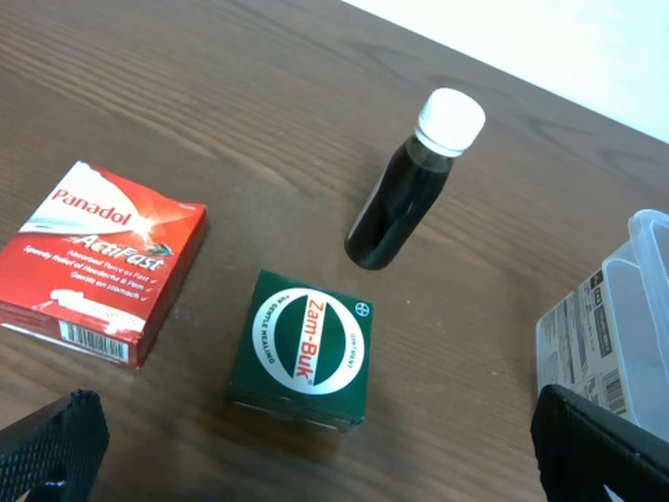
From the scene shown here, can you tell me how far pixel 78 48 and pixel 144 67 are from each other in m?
0.049

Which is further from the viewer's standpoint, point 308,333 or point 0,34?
point 0,34

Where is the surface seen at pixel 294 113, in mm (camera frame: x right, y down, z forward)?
(-33, -111, 366)

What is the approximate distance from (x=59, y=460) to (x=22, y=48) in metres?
0.343

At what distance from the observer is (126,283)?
0.196 meters

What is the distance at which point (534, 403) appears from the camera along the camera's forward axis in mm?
270

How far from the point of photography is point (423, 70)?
0.489 m

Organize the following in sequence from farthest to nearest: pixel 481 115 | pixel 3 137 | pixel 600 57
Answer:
pixel 600 57 > pixel 3 137 > pixel 481 115

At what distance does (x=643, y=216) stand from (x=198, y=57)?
33.5cm

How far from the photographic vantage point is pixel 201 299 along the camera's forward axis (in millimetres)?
237

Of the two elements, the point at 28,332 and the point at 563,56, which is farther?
the point at 563,56

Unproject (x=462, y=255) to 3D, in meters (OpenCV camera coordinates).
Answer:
(0.090, 0.003, 0.327)

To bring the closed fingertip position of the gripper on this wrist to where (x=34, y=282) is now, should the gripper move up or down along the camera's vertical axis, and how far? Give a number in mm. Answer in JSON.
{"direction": "up", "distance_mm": 21}

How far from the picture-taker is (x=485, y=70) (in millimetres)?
542

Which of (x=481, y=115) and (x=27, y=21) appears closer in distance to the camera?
(x=481, y=115)

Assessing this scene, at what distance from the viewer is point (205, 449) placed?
0.637 ft

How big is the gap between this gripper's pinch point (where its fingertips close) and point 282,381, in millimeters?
108

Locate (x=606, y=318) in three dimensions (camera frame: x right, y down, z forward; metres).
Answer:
(0.142, 0.035, 0.243)

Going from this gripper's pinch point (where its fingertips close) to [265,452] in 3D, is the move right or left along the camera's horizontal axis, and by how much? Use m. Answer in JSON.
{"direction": "left", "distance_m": 0.025}

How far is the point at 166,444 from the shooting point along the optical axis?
19.0 centimetres

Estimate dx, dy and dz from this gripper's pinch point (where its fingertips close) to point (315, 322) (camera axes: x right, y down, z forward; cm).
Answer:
(-0.3, 0.1, 12.8)

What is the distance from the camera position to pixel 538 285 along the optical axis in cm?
33.6

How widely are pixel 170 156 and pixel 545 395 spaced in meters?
0.265

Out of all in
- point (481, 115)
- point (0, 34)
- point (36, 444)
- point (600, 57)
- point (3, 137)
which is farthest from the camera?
point (600, 57)

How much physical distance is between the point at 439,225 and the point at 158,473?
9.63 inches

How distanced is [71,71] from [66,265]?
0.632 ft

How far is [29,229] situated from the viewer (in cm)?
19.6
